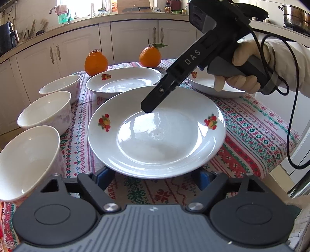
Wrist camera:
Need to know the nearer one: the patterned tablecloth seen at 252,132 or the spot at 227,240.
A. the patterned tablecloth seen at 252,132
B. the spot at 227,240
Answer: B.
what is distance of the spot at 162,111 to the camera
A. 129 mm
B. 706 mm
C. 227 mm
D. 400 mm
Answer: C.
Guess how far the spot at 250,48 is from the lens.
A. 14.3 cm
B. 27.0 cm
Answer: A.
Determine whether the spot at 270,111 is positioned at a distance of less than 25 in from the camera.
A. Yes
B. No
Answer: A.
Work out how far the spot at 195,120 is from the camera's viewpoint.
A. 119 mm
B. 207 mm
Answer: B.
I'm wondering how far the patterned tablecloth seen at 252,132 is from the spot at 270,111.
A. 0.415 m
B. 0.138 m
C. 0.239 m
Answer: B.
